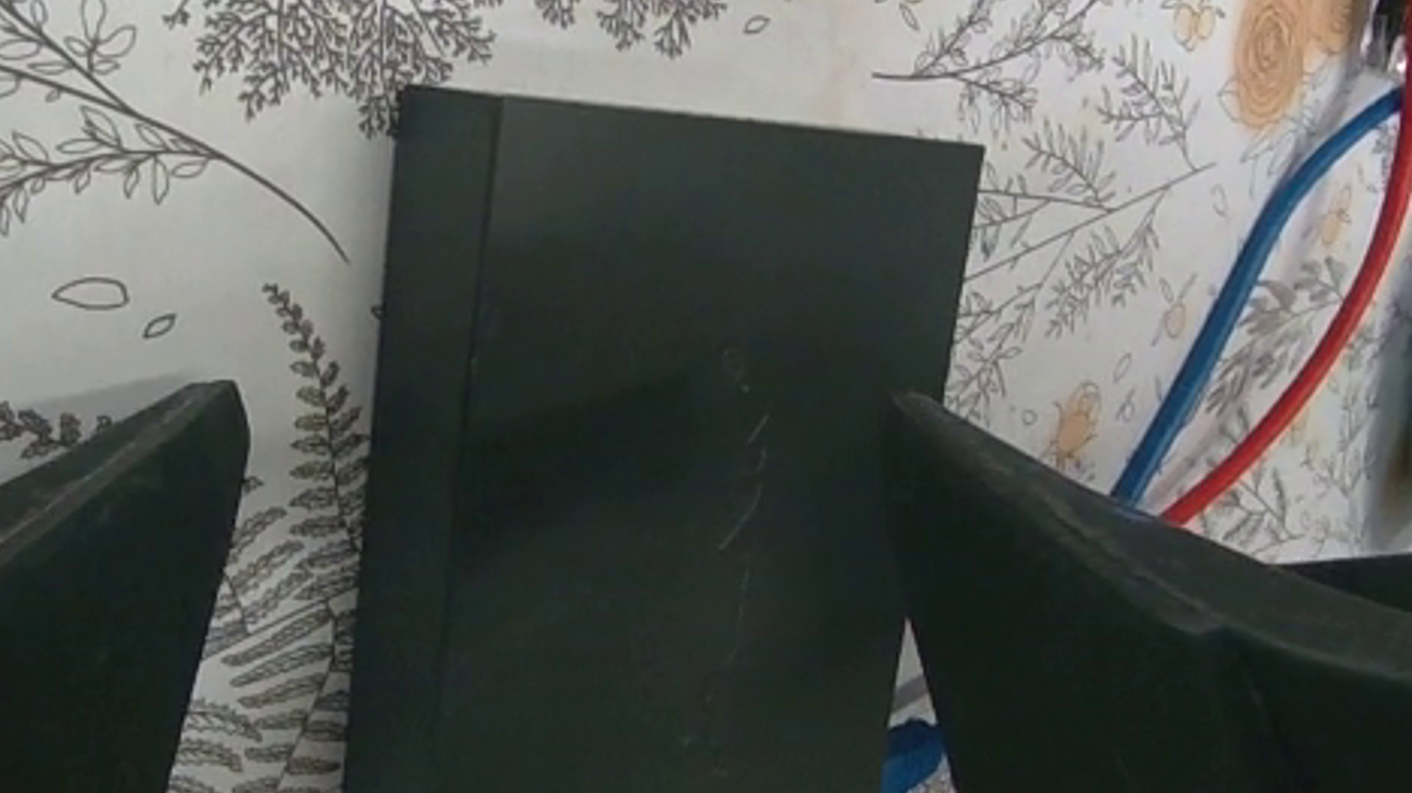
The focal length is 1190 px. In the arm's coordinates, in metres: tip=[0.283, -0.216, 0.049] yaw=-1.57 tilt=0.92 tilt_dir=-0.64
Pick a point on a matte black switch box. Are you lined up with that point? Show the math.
Matte black switch box: pixel (656, 321)
Going straight down, the gripper lands at: (536, 408)
Error right in the image ~ 0.020 m
Error up in the image ~ 0.009 m
Image right, in the arm's axes = (cos(yaw), sin(yaw)) = (cos(-1.57), sin(-1.57)) = (0.001, -1.000)
Image up, in the arm's axes = (-sin(yaw), cos(yaw)) = (1.000, 0.001)
Move = error right * image right + error up * image up = 0.020 * (0.001, -1.000) + 0.009 * (1.000, 0.001) = (0.009, -0.020) m
New position = tip + move = (0.283, -0.216) + (0.009, -0.020) = (0.292, -0.236) m
Distance to move = sqrt(0.009**2 + (-0.020)**2) = 0.022 m
Lined up (within 0.02 m)? 0.022 >= 0.02, so no
